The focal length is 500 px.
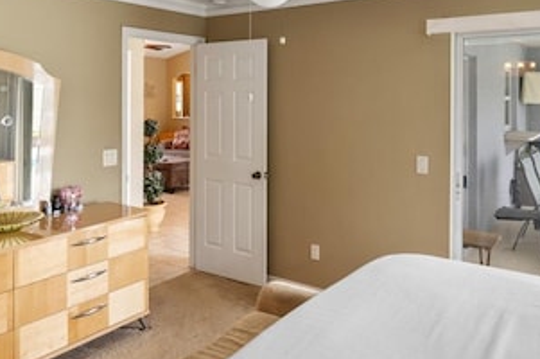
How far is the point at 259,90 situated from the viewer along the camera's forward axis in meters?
4.13

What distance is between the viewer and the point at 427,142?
3434 mm

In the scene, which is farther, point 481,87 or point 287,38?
point 287,38

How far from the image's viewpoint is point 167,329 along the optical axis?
3.60 meters

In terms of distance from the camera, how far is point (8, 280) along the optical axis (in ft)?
9.09

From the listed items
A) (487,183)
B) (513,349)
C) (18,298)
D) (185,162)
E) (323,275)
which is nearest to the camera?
(513,349)

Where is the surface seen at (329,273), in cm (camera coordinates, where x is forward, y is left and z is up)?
(405, -47, -70)

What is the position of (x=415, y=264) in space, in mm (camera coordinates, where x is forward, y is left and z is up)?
(2279, -652, -362)

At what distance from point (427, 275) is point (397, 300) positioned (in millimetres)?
291

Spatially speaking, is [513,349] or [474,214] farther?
[474,214]

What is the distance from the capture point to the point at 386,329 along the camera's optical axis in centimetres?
171

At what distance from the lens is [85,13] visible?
3564mm

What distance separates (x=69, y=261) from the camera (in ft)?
10.0

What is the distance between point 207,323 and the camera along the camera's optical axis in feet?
12.1

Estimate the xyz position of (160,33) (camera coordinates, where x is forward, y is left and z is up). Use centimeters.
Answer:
(409, 92, 125)

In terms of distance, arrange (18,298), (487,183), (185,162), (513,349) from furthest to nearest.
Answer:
(185,162), (487,183), (18,298), (513,349)

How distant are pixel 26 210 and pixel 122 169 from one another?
2.99 ft

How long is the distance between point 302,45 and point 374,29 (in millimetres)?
632

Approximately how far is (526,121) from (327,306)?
2.20 m

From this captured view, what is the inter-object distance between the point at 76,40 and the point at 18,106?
641mm

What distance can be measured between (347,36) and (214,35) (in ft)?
4.54

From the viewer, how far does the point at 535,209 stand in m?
3.35

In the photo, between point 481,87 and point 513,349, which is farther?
point 481,87
